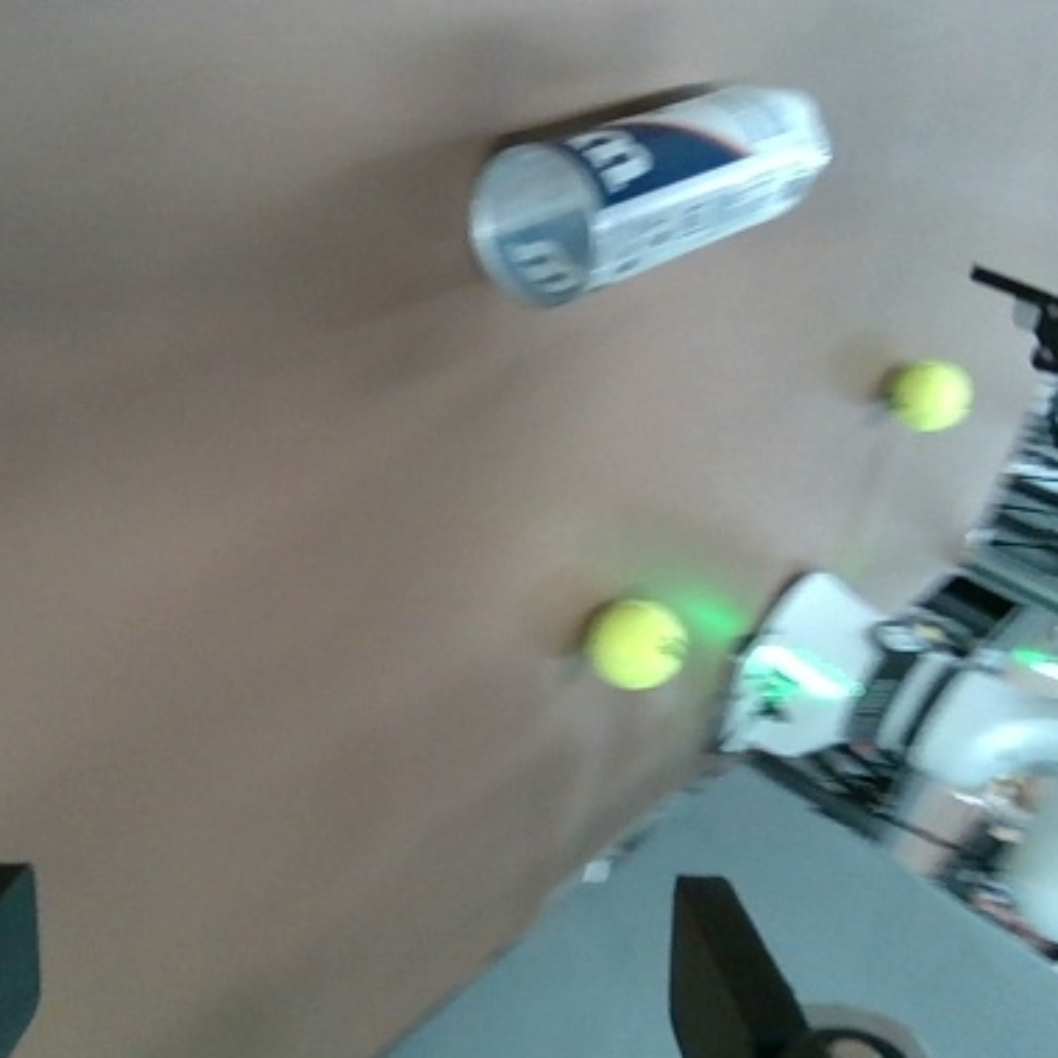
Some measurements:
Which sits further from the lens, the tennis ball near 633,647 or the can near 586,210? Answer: Of the two, the can near 586,210 and the tennis ball near 633,647, the farther is the tennis ball.
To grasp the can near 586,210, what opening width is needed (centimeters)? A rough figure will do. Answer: The can near 586,210 measures 7 cm across.
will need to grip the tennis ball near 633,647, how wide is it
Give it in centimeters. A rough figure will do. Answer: The tennis ball near 633,647 has a width of 8 cm.
